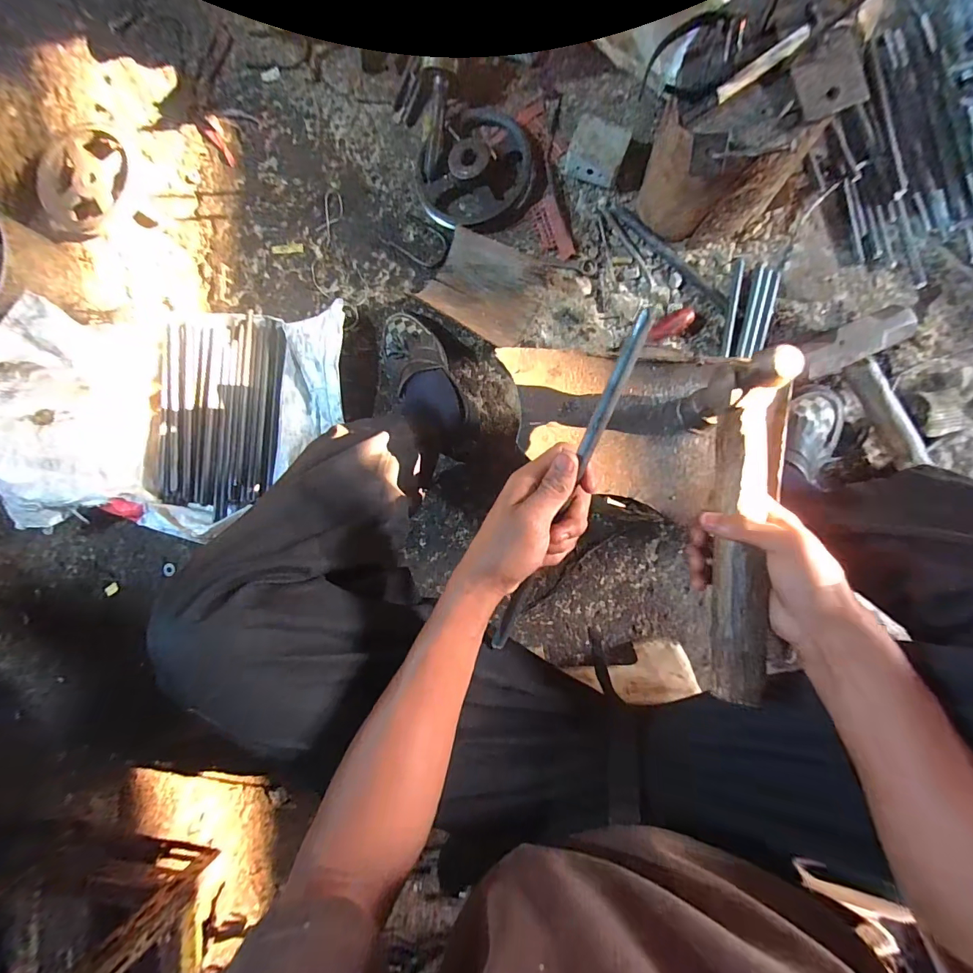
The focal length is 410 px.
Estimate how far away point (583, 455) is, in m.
0.320
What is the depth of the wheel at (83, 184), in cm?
75.9
